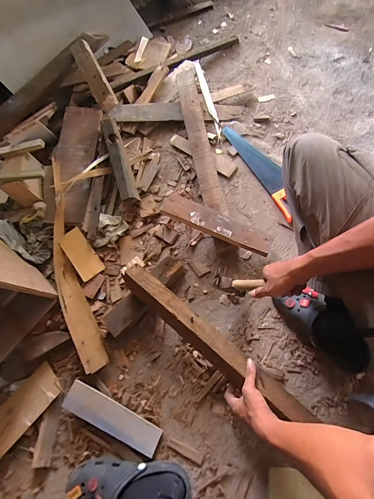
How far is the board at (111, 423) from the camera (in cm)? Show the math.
Endpoints: (67, 392), (158, 445)
Physical size: about 24.1 cm
Size in pixels = sqrt((158 - 67)^2 + (445 - 392)^2) = 105 px
Focal length: about 280 px
Distance from the camera = focal length * physical size / size in pixels = 280 * 24.1 / 105 = 64.3 cm
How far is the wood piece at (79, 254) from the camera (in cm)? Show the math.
Endpoints: (65, 233), (95, 276)
Physical size: about 15.4 cm
Size in pixels = sqrt((95 - 65)^2 + (276 - 233)^2) = 52 px
Distance from the camera = focal length * physical size / size in pixels = 280 * 15.4 / 52 = 82.9 cm
